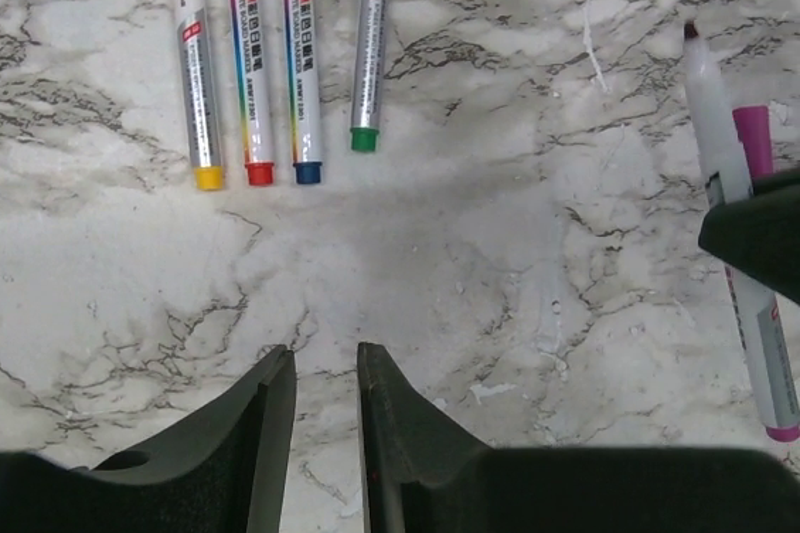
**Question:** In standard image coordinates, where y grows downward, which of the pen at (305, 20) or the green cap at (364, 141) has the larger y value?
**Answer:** the green cap

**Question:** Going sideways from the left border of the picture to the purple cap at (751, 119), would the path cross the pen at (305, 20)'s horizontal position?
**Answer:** yes

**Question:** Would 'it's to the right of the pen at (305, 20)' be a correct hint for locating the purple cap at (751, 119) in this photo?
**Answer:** yes

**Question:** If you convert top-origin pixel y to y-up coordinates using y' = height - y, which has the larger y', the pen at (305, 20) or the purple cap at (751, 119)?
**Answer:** the pen

